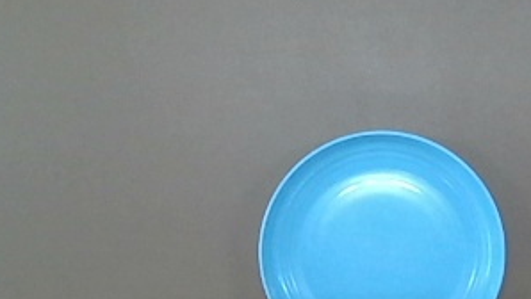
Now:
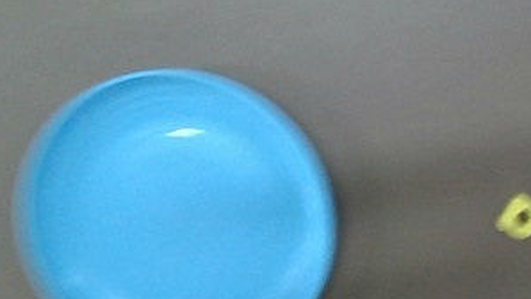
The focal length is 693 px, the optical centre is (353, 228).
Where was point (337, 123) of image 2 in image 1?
[515, 195]
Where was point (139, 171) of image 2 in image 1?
[356, 206]
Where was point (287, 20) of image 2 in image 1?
[492, 113]
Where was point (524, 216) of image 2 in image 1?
out of view
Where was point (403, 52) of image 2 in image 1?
out of view
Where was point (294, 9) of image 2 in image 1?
[499, 106]
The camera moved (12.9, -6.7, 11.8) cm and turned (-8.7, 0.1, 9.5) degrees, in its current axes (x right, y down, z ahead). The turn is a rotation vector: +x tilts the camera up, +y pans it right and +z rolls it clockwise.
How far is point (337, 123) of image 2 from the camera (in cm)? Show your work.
Same point in image 1: (515, 195)
Lens distortion: small
With the camera's turn undone = (515, 195) rotated by (8.7, -0.1, -9.5) degrees = (501, 61)
Shift in x = 501 − 337 = 164 px
Pixels from centre = 501 − 353 = 148 px
Depth = (focal length × move right − pixels from centre × move ahead) / shift = (693 × 12.9 − 148 × 11.8) / 164 = (8939.7 − 1746.4) / 164 = 7193.3 / 164 = 43.9 cm
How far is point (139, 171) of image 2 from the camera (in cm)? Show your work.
Same point in image 1: (356, 206)
Lens distortion: small
With the camera's turn undone = (356, 206) rotated by (8.7, -0.1, -9.5) degrees = (342, 100)
Shift in x = 342 − 139 = 203 px
Pixels from centre = 342 − 353 = -11 px
Depth = (focal length × move right − pixels from centre × move ahead) / shift = (693 × 12.9 − (-11) × 11.8) / 203 = (8939.7 − (-129.8)) / 203 = 9069.5 / 203 = 44.7 cm
